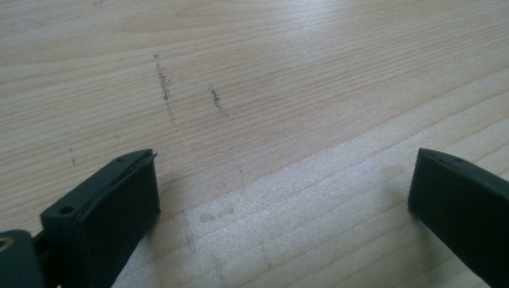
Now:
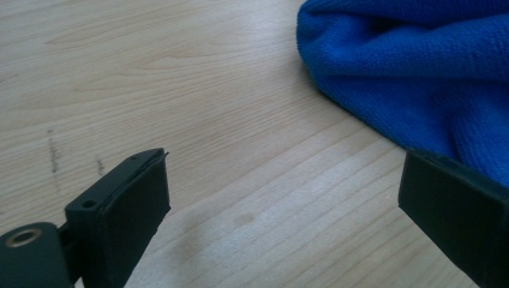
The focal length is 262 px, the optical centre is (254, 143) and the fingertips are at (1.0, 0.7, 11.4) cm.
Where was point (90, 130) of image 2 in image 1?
[200, 57]
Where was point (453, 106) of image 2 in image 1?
out of view
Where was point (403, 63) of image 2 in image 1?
out of view
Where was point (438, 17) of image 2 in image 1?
out of view
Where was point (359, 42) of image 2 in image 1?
out of view
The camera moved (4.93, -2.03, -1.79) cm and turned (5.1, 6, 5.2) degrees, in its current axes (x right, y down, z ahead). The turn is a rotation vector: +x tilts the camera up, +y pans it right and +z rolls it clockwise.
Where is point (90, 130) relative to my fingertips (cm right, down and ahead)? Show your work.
Same point in image 1: (200, 57)
Lens distortion: small
Without the rotation = (200, 57) rotated by (-5.1, -6, -5.2) degrees = (166, 87)
Disparity in x = 166 - 90 = 76 px
Pixels from centre = 166 - 254 = -88 px
Depth = (focal length · move right - pixels from centre · move ahead) / disparity = (262 · 4.93 - (-88) · (-1.79)) / 76 = (1291.66 - 157.52) / 76 = 1134.14 / 76 = 14.9 cm
Right of the camera ≈ -9.5 cm
Down from the camera ≈ -0.8 cm
Offset = (right, down, depth) - fingertips = (-9.5, -0.8, 14.9) - (1.0, 0.7, 11.4) = (-10.5, -1.5, 3.5) cm
Would closing now pinch that exact spot? no
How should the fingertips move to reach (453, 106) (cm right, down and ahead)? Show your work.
Same point in image 1: out of view, so can't triangulate
Estimated depth ≈ 13.1 cm
Right of the camera ≈ 10.1 cm
Down from the camera ≈ -1.9 cm
Offset = (right, down, depth) - fingertips = (10.1, -1.9, 13.1) - (1.0, 0.7, 11.4) = (9.1, -2.6, 1.7) cm
Would closing now pinch that exact spot? no
